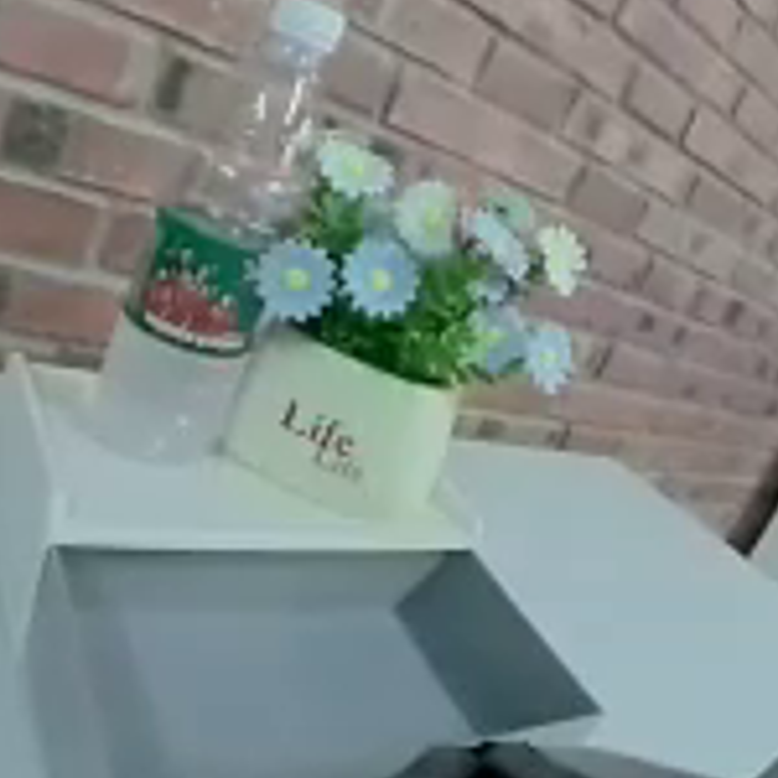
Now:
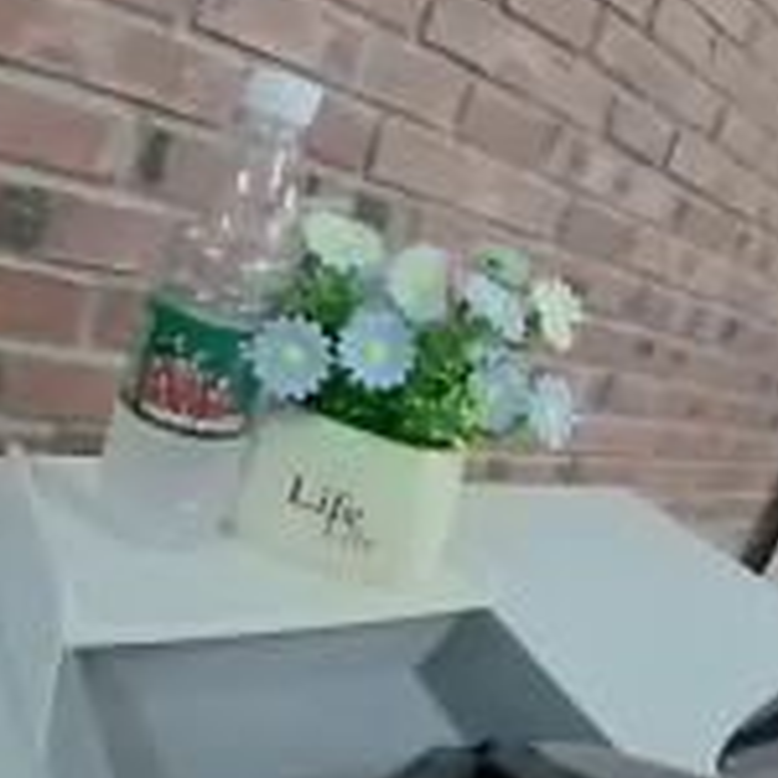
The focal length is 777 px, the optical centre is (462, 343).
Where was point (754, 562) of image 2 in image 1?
[740, 544]
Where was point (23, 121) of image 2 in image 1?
[46, 39]
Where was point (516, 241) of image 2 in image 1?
[526, 196]
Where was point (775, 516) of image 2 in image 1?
[763, 501]
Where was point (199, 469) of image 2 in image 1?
[196, 387]
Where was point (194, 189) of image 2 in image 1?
[210, 119]
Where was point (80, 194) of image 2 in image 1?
[98, 116]
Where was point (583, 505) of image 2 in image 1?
[573, 471]
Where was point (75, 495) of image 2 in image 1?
[72, 407]
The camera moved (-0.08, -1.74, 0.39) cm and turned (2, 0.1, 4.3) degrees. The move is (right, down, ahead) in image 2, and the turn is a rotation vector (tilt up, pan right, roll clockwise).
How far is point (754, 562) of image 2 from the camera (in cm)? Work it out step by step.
Match in image 1: (740, 544)
Lens distortion: too large to triangulate
Depth: about 147.8 cm
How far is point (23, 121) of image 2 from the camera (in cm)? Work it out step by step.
Match in image 1: (46, 39)
Lens distortion: too large to triangulate
Depth: about 44.9 cm
